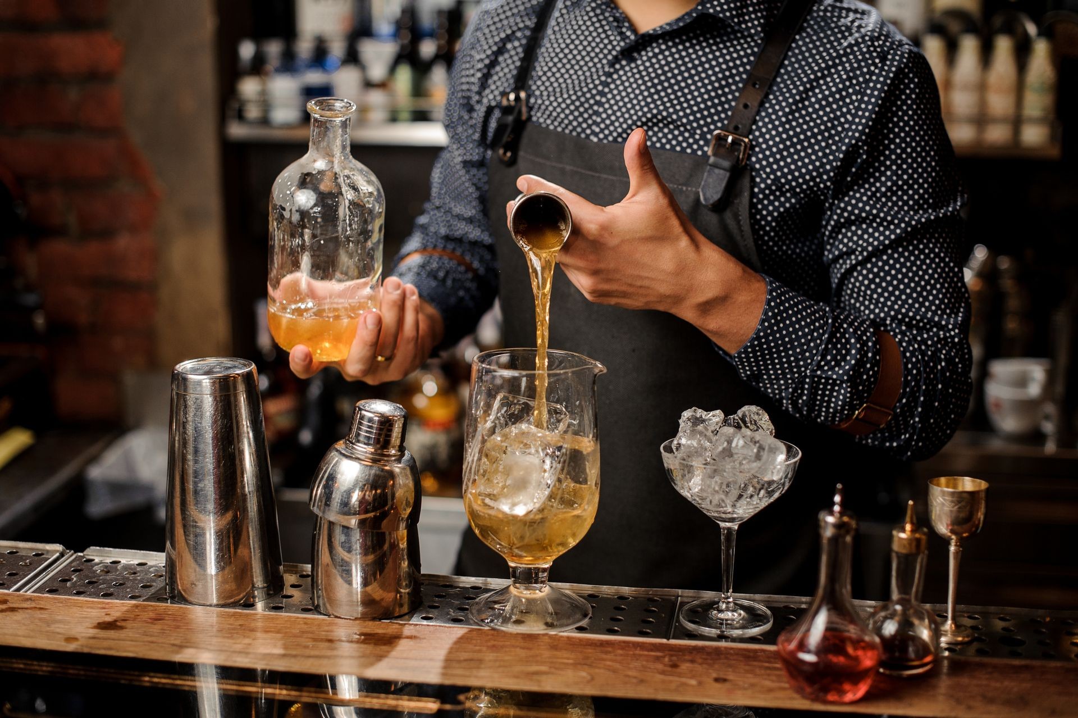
the glass bottle at pixel 323,239 z distance from camera ... 1.37 meters
d(the cocktail shaker at pixel 219,489, the brass jigger at pixel 957,526) ... 0.52 meters
the glass bottle at pixel 323,239 to point 866,266 straight line ... 0.46 meters
